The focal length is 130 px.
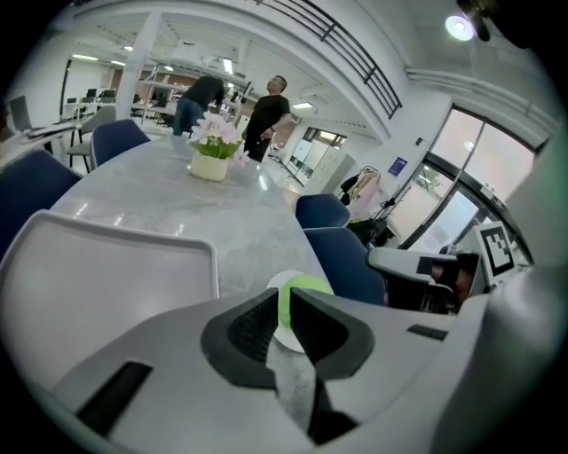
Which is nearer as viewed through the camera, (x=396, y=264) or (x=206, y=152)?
(x=396, y=264)

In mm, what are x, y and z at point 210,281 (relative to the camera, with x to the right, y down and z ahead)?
(-105, 83, 172)

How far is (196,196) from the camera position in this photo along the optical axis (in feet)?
1.033

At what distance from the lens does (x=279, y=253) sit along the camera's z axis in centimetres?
31.2

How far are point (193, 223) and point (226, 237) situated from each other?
77 mm

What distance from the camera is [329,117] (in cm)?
388.6

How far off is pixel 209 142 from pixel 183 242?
0.966 ft

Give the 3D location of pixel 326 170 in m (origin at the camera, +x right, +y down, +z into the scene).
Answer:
(1.283, -1.597, 3.731)

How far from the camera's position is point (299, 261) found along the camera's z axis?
32.4 cm

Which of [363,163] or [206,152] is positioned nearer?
[206,152]

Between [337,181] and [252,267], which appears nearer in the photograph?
[252,267]

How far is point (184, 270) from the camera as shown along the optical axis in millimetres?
168

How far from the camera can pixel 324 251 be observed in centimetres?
41.5

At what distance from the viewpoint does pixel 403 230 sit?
2306 mm

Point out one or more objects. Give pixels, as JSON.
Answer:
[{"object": "vegetable", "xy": [308, 285]}]

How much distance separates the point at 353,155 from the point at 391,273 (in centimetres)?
436.5

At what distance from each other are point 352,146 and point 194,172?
4526mm

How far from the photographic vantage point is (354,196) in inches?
108.39
